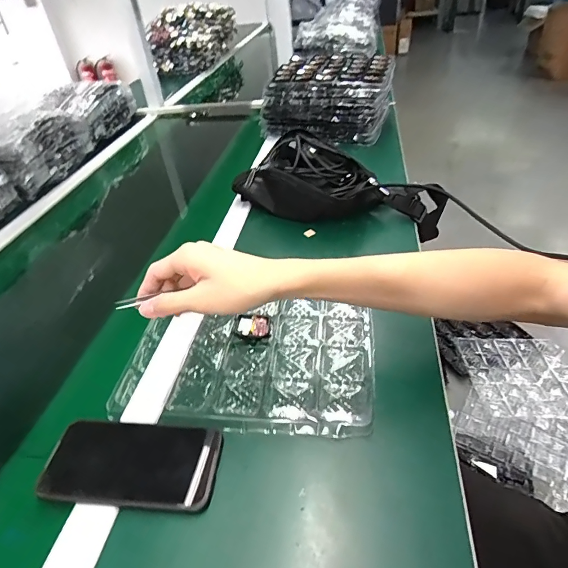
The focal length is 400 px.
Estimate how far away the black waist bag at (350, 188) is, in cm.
70.8
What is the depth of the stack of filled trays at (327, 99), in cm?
101.7
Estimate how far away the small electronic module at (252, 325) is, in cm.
50.5
